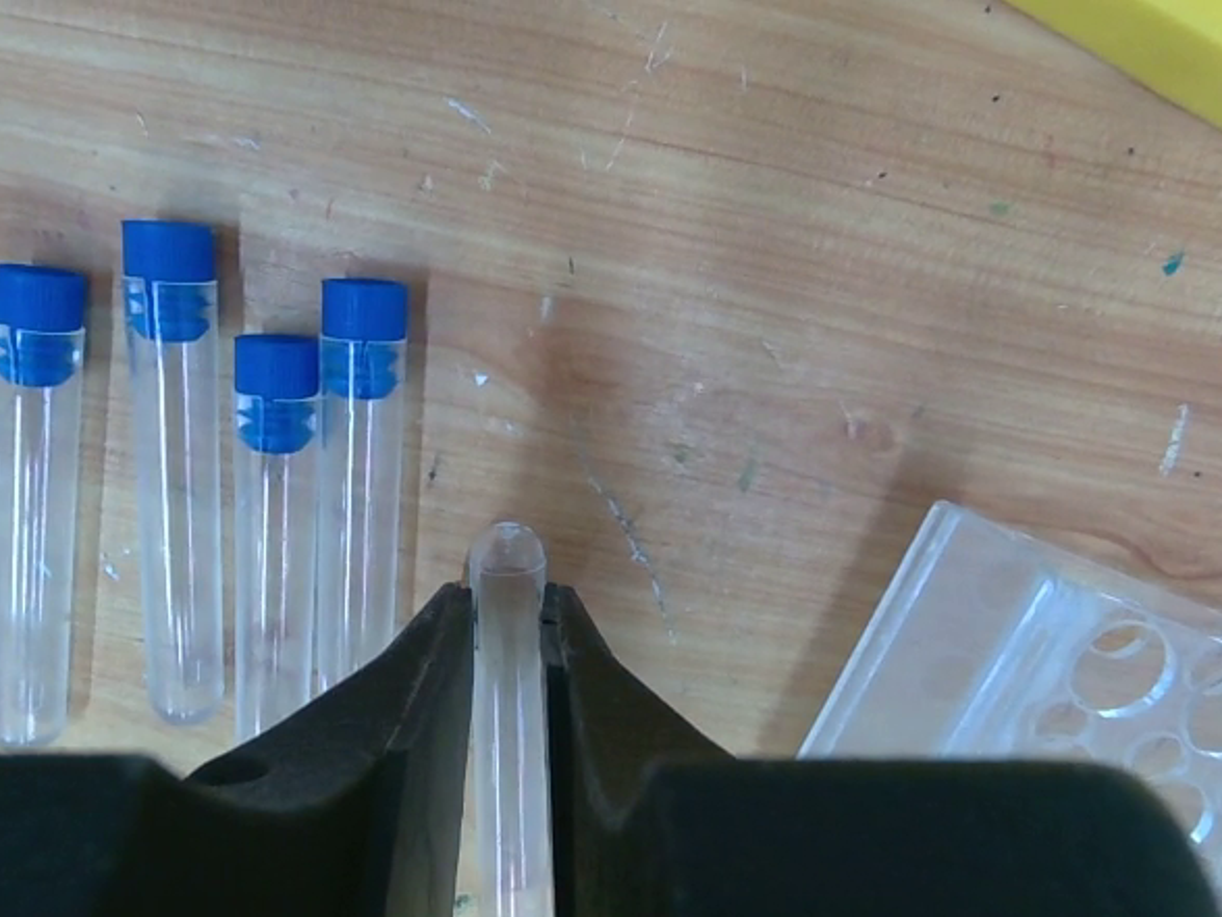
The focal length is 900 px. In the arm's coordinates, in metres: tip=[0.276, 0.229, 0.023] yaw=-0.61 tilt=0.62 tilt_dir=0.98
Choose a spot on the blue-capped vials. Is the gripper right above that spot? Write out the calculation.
Blue-capped vials: at (275, 477)
Spot straight below the gripper: (510, 601)
Gap right in the picture ≈ -0.038 m
Gap up in the picture ≈ 0.022 m
Picture right, in the arm's axes = (cos(yaw), sin(yaw)) = (cos(-0.61), sin(-0.61)) = (0.820, -0.573)
Picture up, in the arm's axes = (-sin(yaw), cos(yaw)) = (0.573, 0.820)
Move = gap right × picture right + gap up × picture up = -0.038 × (0.820, -0.573) + 0.022 × (0.573, 0.820) = (-0.019, 0.040) m
New position = tip + move = (0.276, 0.229) + (-0.019, 0.040) = (0.257, 0.269) m
Length of the move = √((-0.019)² + 0.040²) = 0.044 m
Lined up (within 0.02 m)? 0.044 ≥ 0.02, so no
